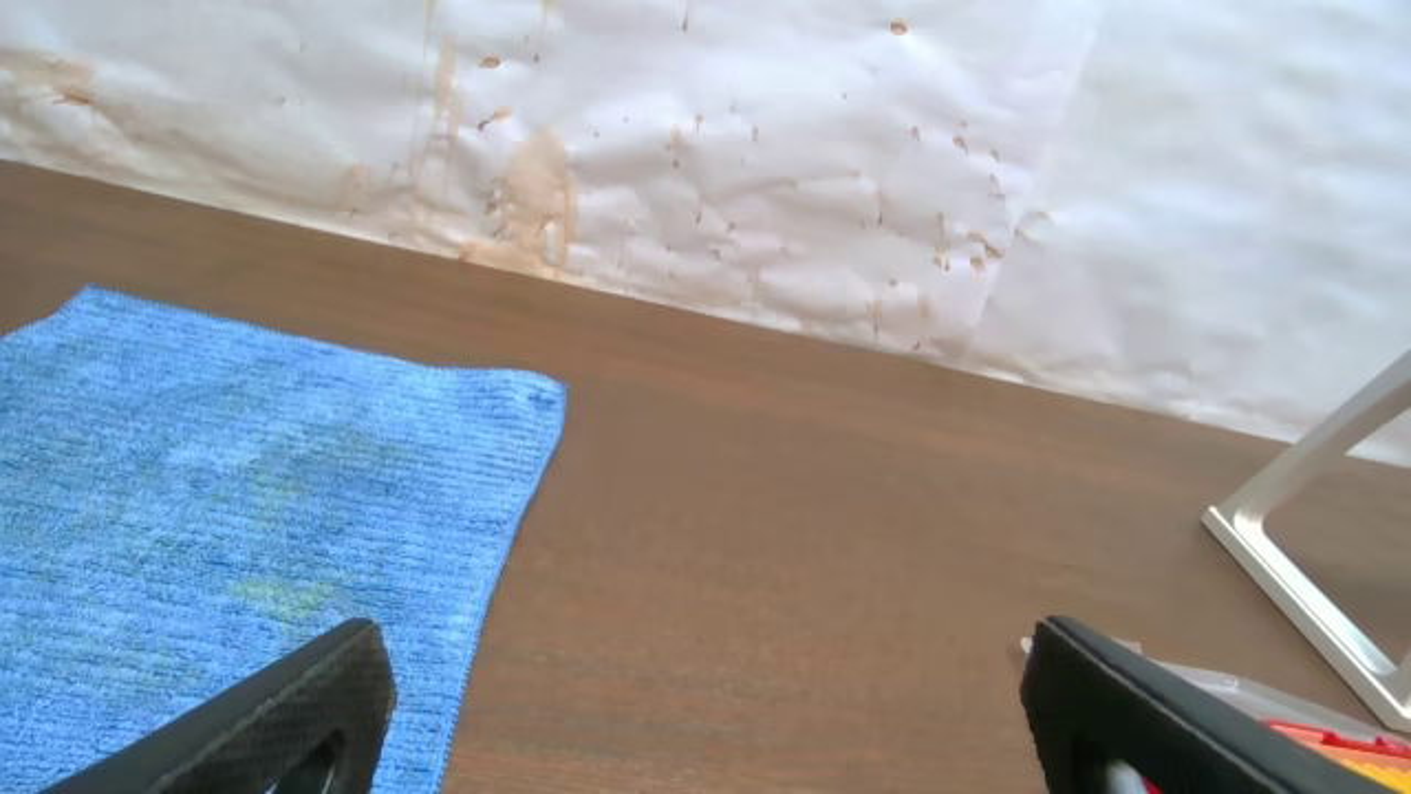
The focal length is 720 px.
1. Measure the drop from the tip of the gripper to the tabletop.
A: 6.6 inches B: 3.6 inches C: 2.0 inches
A
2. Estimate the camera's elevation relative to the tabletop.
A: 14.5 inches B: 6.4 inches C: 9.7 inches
C
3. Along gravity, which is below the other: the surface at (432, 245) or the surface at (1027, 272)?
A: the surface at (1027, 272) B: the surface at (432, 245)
B
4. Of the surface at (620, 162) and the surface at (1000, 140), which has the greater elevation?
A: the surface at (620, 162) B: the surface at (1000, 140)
B
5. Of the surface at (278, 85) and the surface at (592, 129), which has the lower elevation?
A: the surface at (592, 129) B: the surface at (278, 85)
B
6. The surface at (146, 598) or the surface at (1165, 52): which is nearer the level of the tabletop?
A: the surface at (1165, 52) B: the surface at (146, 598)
B
